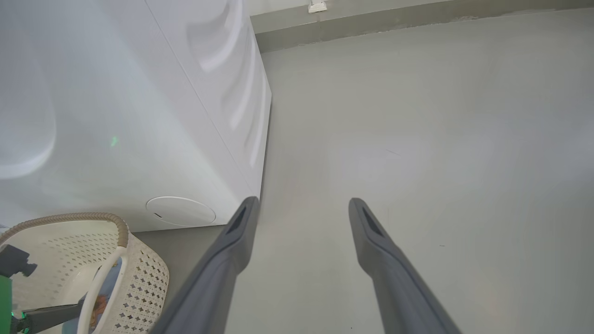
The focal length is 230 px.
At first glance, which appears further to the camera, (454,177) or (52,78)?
(454,177)

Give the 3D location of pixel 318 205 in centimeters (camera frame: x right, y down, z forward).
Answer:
(4.6, 3.9, 44.1)

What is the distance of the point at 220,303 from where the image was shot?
63mm

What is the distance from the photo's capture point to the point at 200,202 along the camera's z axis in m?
0.357

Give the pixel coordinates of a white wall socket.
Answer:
(318, 6)

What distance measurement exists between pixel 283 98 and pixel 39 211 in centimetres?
60.0

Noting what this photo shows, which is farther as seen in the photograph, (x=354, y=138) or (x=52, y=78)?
(x=354, y=138)

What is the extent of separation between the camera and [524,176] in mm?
394

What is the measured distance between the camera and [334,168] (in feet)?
1.600

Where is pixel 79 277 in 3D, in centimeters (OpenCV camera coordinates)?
(-42.9, 18.5, 44.1)

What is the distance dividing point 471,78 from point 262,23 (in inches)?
30.64

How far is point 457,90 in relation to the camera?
1.860 ft

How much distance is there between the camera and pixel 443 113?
528mm

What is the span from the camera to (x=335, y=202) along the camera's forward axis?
43.7cm

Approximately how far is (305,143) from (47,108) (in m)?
0.433

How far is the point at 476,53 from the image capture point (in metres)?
0.655

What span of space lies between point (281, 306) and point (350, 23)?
0.940m

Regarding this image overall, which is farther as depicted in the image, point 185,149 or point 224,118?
point 224,118
